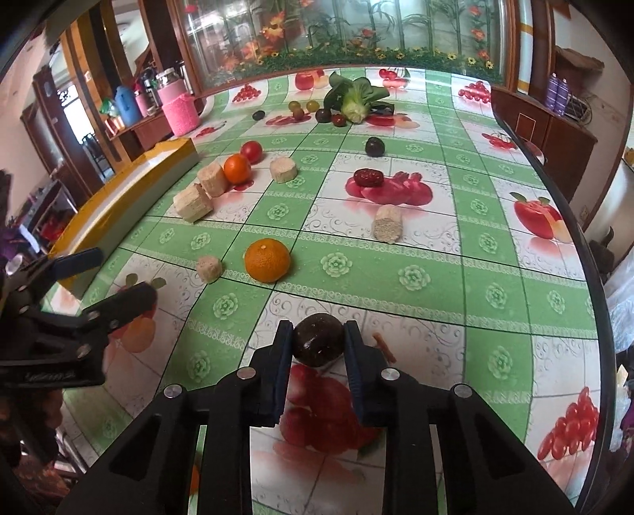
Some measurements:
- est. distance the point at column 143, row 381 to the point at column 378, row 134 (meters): 0.390
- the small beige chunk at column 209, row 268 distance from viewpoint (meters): 0.176
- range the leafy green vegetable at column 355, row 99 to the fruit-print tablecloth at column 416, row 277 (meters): 0.317
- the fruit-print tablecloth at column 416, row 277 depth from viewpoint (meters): 0.161
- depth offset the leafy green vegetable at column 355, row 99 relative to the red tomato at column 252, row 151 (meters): 0.045
